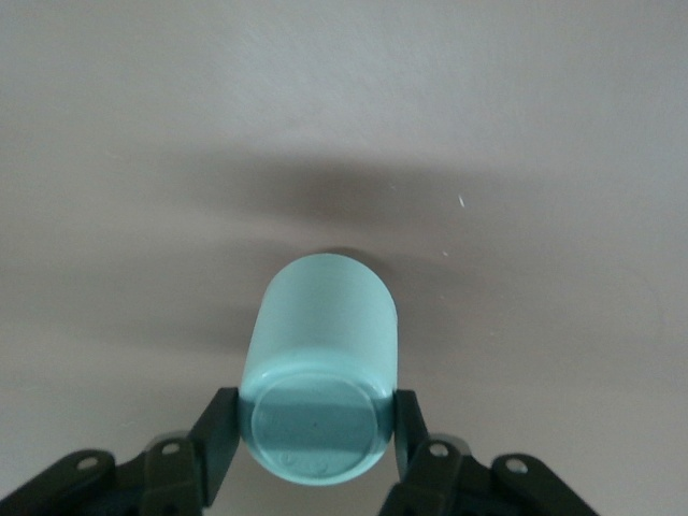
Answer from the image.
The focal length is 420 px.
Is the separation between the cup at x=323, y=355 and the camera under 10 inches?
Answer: yes
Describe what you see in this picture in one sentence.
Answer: A black two-fingered gripper has a light turquoise cup between its fingers, above a plain greyish surface with soft shadows.
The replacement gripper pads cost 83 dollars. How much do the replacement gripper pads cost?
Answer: The replacement gripper pads cost 83 dollars.
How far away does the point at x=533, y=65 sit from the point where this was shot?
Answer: 8.5 inches
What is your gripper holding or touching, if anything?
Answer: It is gripping a light turquoise cup between its two black fingers.
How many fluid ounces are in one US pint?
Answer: There are 16 US fluid ounces in one US pint.
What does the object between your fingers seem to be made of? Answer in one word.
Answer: Plastic
